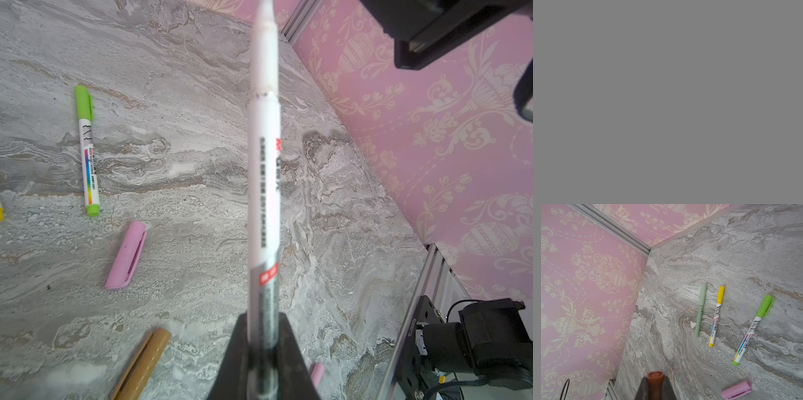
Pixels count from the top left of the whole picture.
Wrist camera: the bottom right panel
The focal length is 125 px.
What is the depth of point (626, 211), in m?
0.520
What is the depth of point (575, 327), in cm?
58.2
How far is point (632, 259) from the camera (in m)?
0.703
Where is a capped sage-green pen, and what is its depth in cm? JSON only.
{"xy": [700, 311], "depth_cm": 33.9}
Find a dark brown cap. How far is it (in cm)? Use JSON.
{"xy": [655, 377], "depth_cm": 8.6}
